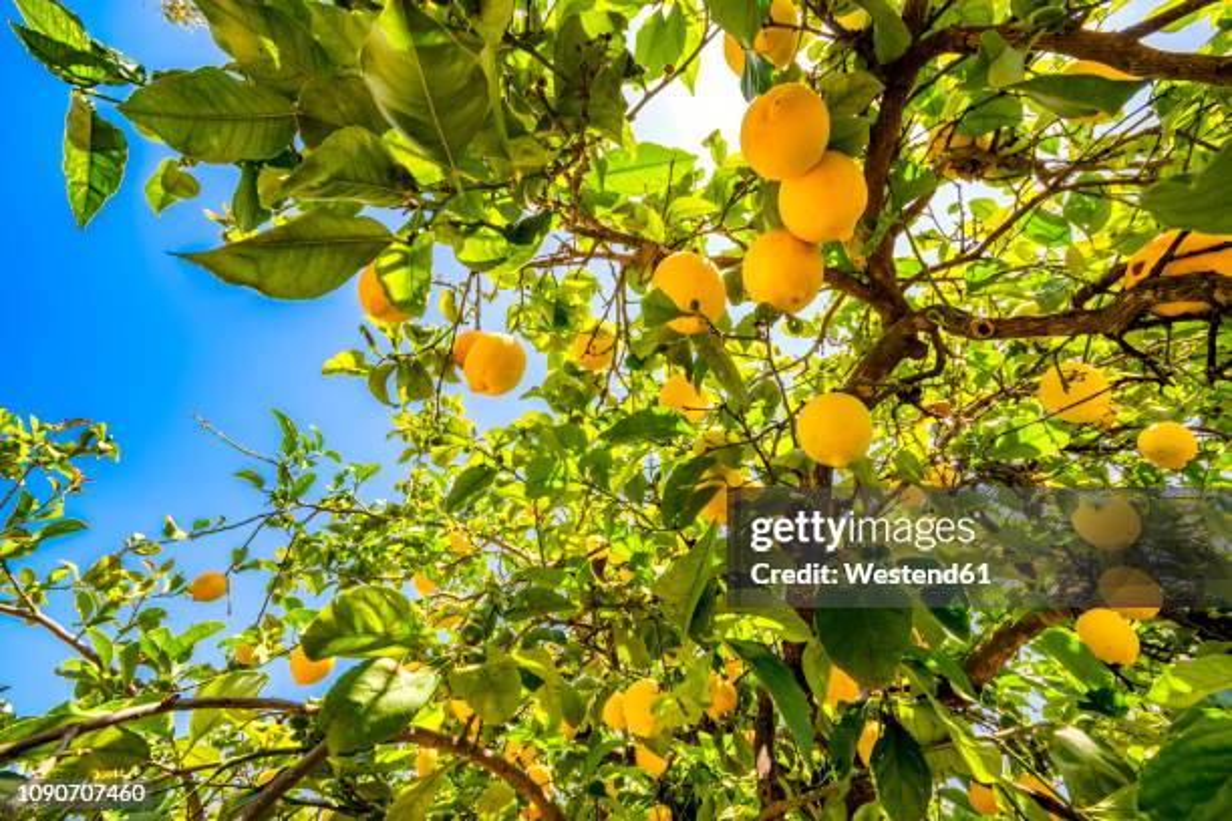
Operator: How wide does the hand have to open to take the yellow lemon located at 786,131?
1: 2.6 in
2: 4.7 in
3: 1.4 in
Robot: 1
Operator: Sanity check: how long is the green leaf located at 298,256 really?
1: 2.6 in
2: 4.4 in
Robot: 2
Operator: What's the depth to the green leaf located at 298,256?
1: 16.4 in
2: 28.2 in
3: 48.4 in
4: 9.6 in
Robot: 1
